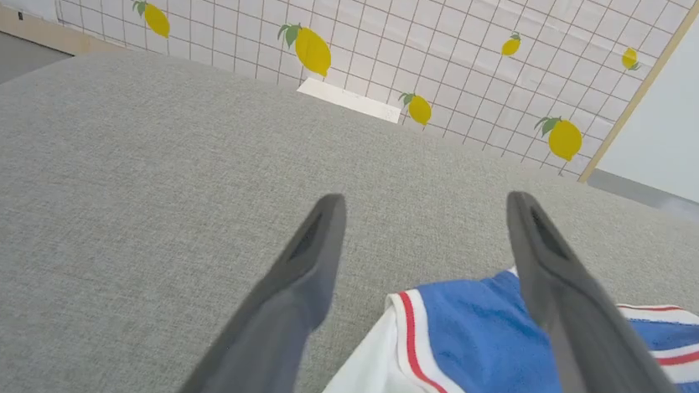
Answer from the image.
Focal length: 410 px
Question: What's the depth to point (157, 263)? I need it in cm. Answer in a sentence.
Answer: Its depth is about 21.8 centimeters.

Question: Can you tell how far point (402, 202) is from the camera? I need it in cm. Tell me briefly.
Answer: Looks like 29.2 centimeters.

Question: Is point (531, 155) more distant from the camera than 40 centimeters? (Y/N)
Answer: Y

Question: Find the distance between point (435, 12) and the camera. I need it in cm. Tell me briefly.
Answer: Roughly 76.6 centimeters from the viewpoint.

